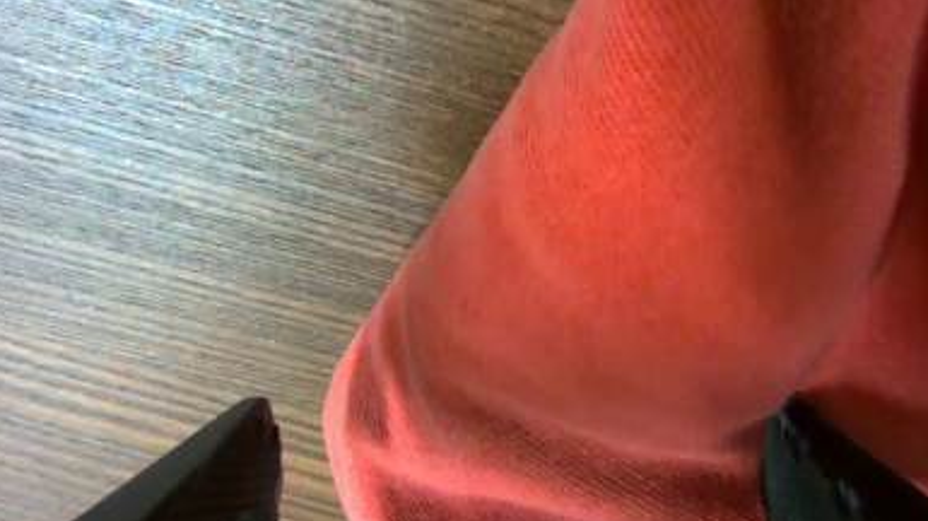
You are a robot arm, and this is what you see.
Query: Check whether the end effector's approach axis comes within 3 centimetres of the red fabric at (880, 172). Write 1 for yes and 0 for no.
Result: 0
Query: Tell me how much farther the gripper must advance to line up with the red fabric.
Result: 0.6 centimetres
